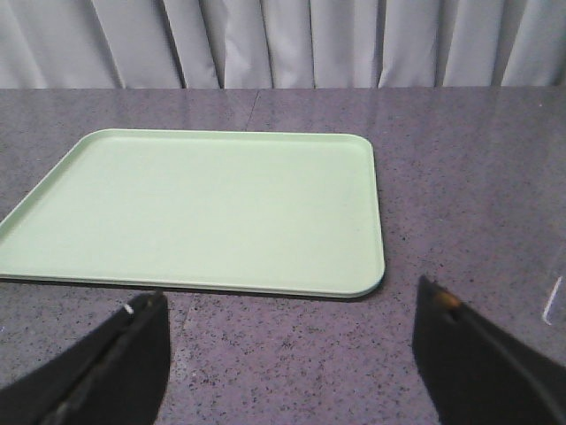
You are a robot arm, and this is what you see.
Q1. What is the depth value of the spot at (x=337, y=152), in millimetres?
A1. 544

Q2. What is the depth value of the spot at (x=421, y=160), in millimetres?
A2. 529

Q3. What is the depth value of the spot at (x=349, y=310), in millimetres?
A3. 353

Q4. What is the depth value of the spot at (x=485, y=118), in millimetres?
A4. 609

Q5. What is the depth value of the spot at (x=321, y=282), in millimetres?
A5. 374

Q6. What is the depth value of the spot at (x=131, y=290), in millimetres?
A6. 378

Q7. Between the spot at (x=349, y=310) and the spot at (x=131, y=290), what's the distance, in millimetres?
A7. 187

